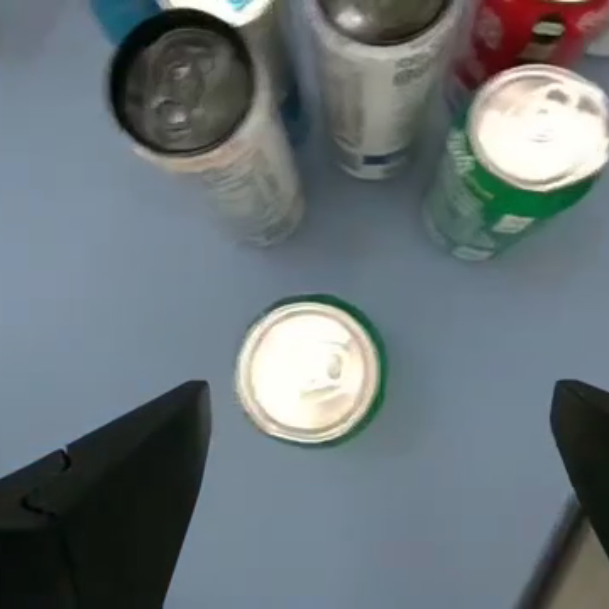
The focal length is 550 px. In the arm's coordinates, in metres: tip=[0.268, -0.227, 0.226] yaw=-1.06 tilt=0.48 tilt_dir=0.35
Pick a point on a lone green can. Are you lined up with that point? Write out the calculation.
Lone green can: at (312, 371)
Where the gripper would land: (337, 391)
Gap right in the picture ≈ -0.010 m
Gap up in the picture ≈ 0.008 m
Picture right, in the arm's axes = (cos(yaw), sin(yaw)) = (cos(-1.06), sin(-1.06)) = (0.489, -0.872)
Picture up, in the arm's axes = (-sin(yaw), cos(yaw)) = (0.872, 0.489)
Move = gap right × picture right + gap up × picture up = -0.010 × (0.489, -0.872) + 0.008 × (0.872, 0.489) = (0.002, 0.013) m
Goal = tip + move = (0.268, -0.227) + (0.002, 0.013) = (0.270, -0.214) m
Distance to move = √(0.002² + 0.013²) = 0.013 m
Lined up (within 0.02 m)? 0.013 < 0.02, so yes
